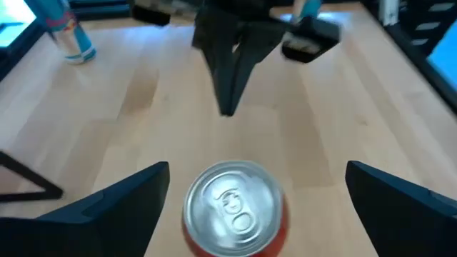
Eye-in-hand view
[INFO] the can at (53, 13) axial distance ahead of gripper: 0.302m
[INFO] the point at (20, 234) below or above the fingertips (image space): below
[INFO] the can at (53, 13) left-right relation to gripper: left
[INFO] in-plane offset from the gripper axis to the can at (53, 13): 0.289m left and 0.107m up
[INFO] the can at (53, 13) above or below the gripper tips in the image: above
